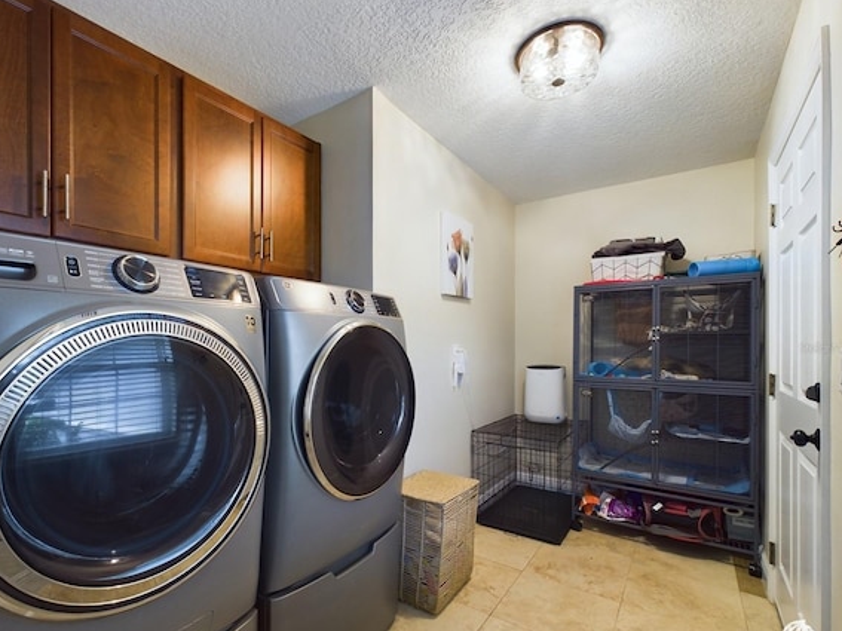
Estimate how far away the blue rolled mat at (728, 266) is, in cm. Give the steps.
Opposite edges: (687, 268), (760, 262)
Real span ≈ 38.5 cm
Span in the image = sqrt((760 - 687)^2 + (268 - 262)^2) = 73 px
Focal length ≈ 410 px
Distance from the camera = focal length * real span / span in the image = 410 * 38.5 / 73 = 216.2 cm
